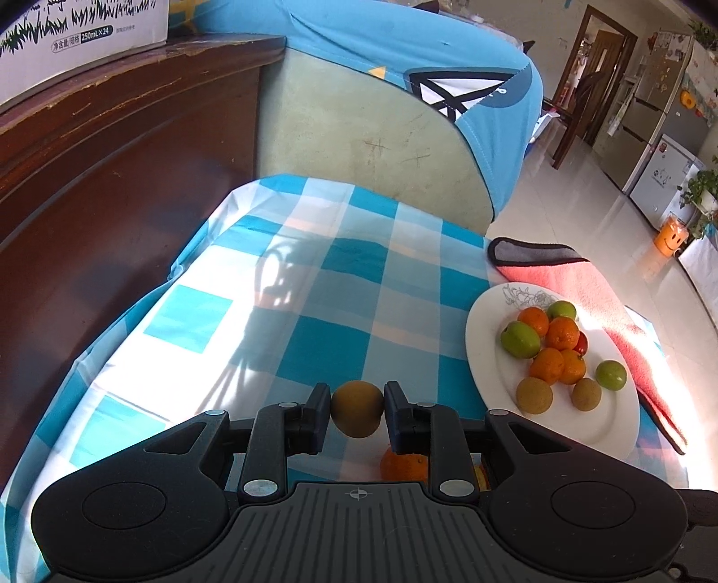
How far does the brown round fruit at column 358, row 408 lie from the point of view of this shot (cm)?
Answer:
That's 14.0cm.
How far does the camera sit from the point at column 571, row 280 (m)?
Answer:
It's about 0.337m away.
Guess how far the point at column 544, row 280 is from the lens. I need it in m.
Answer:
Maybe 0.336m.
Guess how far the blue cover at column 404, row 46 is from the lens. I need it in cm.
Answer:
I'd say 26.0cm.
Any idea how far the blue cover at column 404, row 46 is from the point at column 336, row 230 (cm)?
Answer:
It comes to 21.2cm.
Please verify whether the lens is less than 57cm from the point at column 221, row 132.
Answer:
Yep.
